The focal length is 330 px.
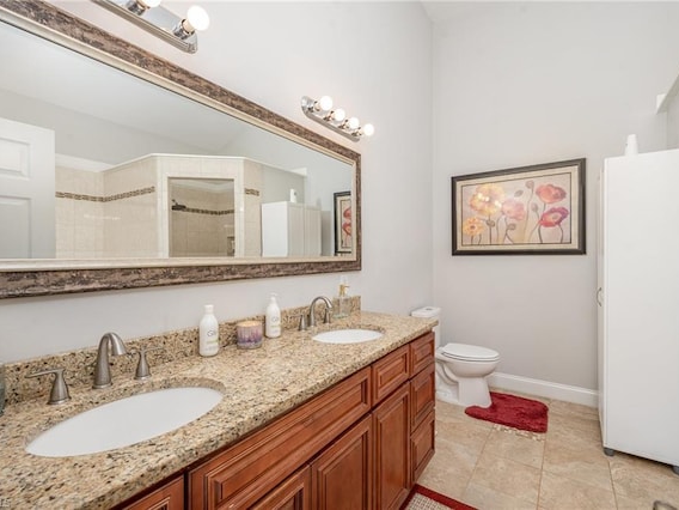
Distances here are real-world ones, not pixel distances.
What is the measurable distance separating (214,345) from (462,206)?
2550 millimetres

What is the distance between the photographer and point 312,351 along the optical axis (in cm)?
126

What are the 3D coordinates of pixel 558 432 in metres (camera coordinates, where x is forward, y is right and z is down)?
(2.19, 1.45, 1.17)

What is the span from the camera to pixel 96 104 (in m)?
1.01

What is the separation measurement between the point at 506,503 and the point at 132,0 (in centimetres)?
250

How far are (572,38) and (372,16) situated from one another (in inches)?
64.6

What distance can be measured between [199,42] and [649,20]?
3.07m

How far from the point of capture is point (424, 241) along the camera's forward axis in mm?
3082

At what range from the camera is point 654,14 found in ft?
7.68

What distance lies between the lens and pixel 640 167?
181cm

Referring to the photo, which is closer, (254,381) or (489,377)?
(254,381)

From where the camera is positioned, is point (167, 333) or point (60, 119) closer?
point (60, 119)

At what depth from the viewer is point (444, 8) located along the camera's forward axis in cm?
301

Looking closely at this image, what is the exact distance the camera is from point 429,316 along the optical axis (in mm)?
2698

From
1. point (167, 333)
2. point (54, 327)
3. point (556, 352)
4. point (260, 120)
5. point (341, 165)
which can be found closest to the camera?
point (54, 327)

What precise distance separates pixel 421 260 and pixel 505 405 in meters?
1.31

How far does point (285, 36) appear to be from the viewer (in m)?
1.65

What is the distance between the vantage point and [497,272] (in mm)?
2924

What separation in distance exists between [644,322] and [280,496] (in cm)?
207

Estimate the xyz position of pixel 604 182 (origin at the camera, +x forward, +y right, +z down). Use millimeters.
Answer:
(1913, 1526, -417)

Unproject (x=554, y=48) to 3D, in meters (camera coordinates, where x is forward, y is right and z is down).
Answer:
(2.70, 1.74, -1.67)

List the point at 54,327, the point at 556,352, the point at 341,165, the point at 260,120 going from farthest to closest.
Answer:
1. the point at 556,352
2. the point at 341,165
3. the point at 260,120
4. the point at 54,327

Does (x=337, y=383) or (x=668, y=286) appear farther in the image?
(x=668, y=286)
